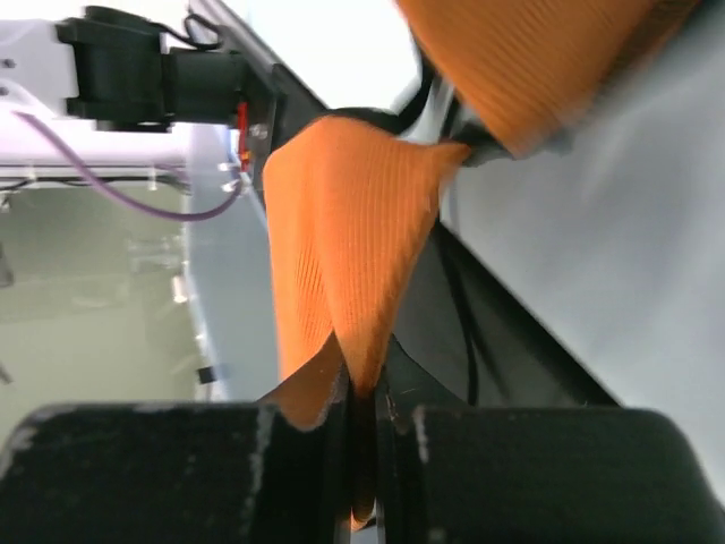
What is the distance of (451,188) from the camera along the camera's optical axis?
193 mm

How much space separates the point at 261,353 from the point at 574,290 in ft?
1.216

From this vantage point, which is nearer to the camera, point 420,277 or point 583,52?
point 583,52

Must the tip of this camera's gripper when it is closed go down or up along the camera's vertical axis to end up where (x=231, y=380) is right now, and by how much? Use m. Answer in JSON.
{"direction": "down", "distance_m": 0.138}

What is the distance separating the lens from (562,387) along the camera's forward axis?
0.494 ft

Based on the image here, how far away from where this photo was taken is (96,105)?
329 mm

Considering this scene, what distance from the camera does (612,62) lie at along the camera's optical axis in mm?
119

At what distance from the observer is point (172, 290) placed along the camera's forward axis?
2.946ft

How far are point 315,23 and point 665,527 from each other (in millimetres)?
320

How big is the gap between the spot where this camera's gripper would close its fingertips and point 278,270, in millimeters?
42

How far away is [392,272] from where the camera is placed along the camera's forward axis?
106 millimetres

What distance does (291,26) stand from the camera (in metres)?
0.324

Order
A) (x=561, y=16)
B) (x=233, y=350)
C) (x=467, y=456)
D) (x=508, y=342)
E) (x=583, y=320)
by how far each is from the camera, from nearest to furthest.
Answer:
1. (x=467, y=456)
2. (x=561, y=16)
3. (x=583, y=320)
4. (x=508, y=342)
5. (x=233, y=350)

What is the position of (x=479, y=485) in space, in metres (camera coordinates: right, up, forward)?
(0.008, -0.015, 0.030)

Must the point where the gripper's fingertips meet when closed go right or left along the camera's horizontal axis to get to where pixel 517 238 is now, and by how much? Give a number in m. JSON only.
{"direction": "right", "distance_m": 0.059}

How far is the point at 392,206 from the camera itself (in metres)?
0.110

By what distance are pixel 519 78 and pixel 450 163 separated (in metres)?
0.028

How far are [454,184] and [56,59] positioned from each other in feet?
0.982

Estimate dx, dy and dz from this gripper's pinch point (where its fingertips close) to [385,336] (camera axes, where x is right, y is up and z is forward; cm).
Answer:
(0.7, 0.0, -4.1)

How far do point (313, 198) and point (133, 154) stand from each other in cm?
70.6

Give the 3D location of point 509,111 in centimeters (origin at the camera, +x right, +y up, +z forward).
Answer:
(3.9, 4.1, 11.6)

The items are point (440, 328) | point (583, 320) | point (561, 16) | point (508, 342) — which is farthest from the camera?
point (440, 328)

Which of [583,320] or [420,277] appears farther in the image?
[420,277]

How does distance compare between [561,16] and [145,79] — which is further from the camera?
[145,79]

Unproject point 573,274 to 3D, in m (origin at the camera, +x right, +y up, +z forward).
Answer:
(0.070, -0.003, 0.146)

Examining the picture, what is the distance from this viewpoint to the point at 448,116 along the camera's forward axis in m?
0.190

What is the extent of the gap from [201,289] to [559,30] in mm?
710
